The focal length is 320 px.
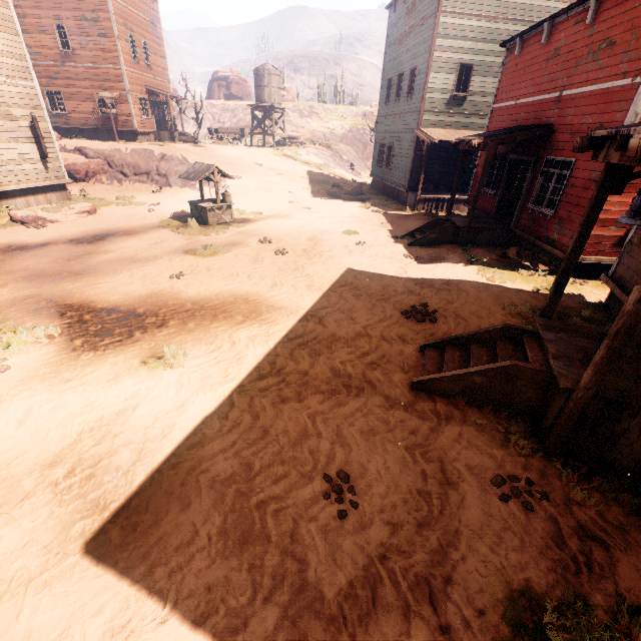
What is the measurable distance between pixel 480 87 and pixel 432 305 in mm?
16387

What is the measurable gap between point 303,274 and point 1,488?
23.9 ft

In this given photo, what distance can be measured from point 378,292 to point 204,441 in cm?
572

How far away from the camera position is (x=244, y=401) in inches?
191

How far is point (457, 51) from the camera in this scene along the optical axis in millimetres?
16203

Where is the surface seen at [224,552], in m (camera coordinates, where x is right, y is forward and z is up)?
(-0.93, 3.12, -2.26)

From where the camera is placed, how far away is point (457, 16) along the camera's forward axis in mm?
15508

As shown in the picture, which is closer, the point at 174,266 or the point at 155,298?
the point at 155,298

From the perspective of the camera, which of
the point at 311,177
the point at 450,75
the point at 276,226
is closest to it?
the point at 276,226

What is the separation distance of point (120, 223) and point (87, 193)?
8.33 meters

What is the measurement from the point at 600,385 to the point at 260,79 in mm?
35182

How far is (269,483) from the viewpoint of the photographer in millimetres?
3732

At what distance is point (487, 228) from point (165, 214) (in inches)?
548

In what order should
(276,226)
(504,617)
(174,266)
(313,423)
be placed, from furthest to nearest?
1. (276,226)
2. (174,266)
3. (313,423)
4. (504,617)

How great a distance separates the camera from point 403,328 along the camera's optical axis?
22.8 ft

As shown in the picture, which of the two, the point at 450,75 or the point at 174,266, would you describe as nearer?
the point at 174,266

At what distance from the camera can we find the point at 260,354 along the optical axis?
594 cm

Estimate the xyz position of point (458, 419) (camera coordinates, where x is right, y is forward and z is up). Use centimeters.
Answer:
(203, 473, -146)

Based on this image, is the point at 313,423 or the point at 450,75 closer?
the point at 313,423

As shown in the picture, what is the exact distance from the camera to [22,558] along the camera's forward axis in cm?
303

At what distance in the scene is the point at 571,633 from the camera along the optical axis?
2674 millimetres

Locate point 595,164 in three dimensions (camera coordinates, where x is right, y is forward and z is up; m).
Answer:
(7.09, 8.27, 4.02)

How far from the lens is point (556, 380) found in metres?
4.12
